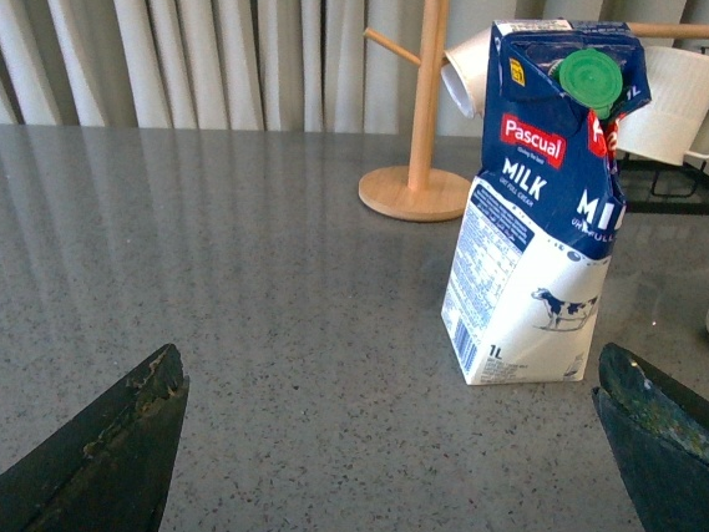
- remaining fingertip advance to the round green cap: 16.1 cm
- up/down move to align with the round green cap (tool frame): up: 2.3 cm
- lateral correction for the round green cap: right
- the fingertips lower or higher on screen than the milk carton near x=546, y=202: lower
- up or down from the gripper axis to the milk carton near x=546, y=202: down
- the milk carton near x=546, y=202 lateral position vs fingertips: right: 9.7 cm
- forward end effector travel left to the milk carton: 15.2 cm
